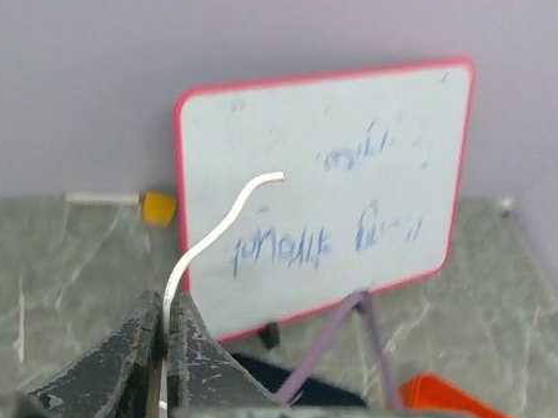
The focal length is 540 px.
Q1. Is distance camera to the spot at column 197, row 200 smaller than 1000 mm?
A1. yes

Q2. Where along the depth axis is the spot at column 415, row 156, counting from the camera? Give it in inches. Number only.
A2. 28.6

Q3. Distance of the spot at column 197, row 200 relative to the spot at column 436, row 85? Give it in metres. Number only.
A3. 0.342

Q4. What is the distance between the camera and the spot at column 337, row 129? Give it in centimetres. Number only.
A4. 64.3

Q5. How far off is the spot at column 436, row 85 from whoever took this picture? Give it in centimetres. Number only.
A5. 70.9

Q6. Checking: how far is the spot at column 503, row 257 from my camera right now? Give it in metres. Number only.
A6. 0.966

